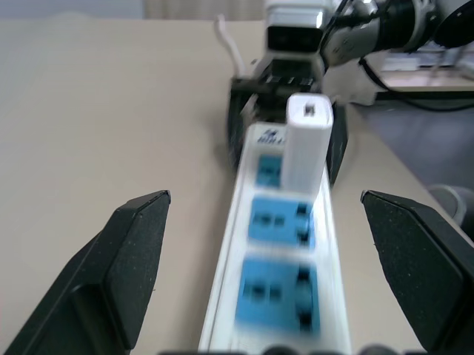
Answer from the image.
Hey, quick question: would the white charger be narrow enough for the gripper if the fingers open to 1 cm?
No.
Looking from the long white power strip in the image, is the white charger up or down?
Up.
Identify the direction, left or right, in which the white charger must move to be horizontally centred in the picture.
Left.
